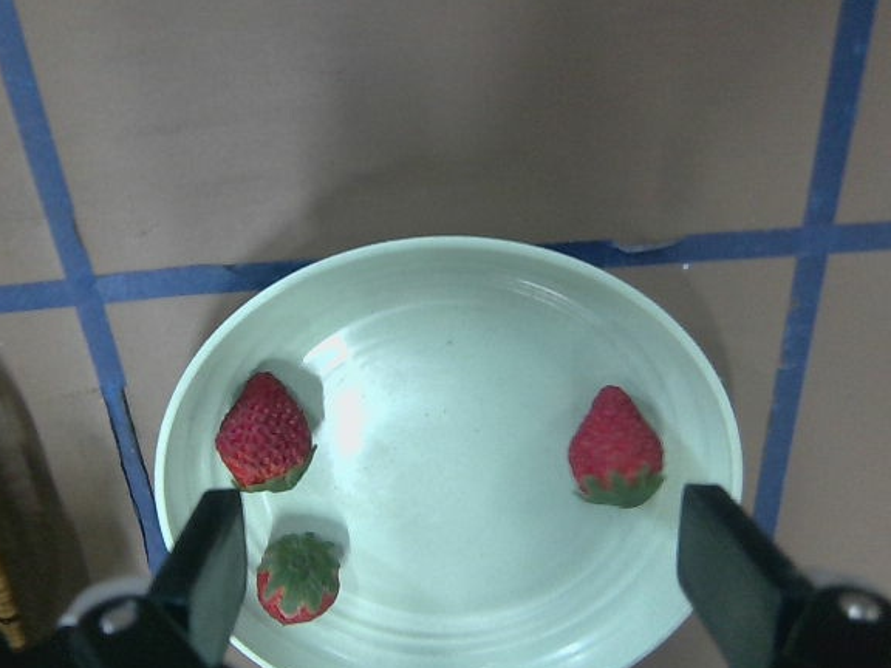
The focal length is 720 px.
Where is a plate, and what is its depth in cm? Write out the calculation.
Location: (446, 362)
Edges: (157, 469), (741, 469)
Size in pixels = 741 - 157 = 584 px
Real size: about 19.0 cm
Distance from the camera = focal length * real size / size in pixels = 720 * 19.0 / 584 = 23.4 cm
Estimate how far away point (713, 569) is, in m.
0.13
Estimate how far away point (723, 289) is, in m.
0.24
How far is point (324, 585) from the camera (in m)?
0.26
